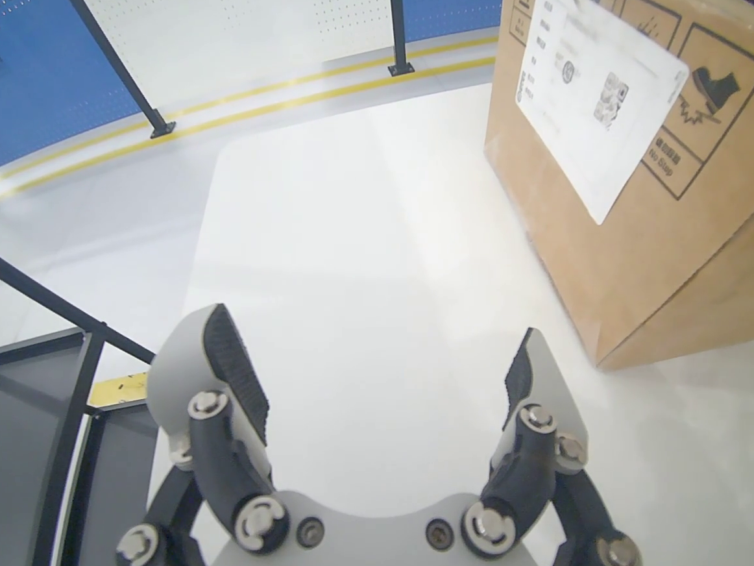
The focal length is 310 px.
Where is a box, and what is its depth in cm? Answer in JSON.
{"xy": [678, 272], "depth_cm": 11.5}
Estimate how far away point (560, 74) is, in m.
0.16
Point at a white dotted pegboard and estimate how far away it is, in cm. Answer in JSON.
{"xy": [191, 36], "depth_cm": 175.2}
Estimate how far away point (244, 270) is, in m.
0.27
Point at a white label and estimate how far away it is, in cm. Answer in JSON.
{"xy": [597, 88], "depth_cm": 13.9}
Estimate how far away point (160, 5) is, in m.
1.56
